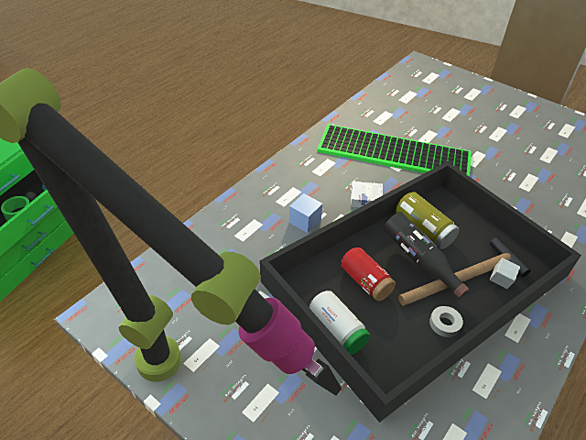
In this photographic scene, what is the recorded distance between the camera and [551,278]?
1119 mm

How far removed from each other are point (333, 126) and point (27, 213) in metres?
1.10

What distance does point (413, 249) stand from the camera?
1.17 meters

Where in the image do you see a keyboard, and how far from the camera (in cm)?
(391, 150), 150.5 cm

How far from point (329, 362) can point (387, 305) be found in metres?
0.19

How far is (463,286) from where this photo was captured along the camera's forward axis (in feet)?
3.69

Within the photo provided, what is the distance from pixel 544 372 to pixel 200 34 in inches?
125.07

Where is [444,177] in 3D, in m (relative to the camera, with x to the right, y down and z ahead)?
(0.409, -0.115, 1.401)

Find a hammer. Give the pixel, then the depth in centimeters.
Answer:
(468, 273), 118.2 centimeters

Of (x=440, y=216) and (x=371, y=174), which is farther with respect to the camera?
(x=371, y=174)

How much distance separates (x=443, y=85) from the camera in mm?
1791

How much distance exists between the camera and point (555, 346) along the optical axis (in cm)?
108.5

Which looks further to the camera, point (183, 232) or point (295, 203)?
point (295, 203)

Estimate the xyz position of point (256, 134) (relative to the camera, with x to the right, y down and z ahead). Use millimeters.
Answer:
(-194, -459, 2779)

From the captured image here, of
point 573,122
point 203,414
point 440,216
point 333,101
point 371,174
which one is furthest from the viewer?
point 333,101

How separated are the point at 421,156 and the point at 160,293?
82.1 cm

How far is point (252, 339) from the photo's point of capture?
0.70 m

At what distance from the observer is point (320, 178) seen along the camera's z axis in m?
1.44

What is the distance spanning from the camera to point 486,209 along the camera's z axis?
4.343ft
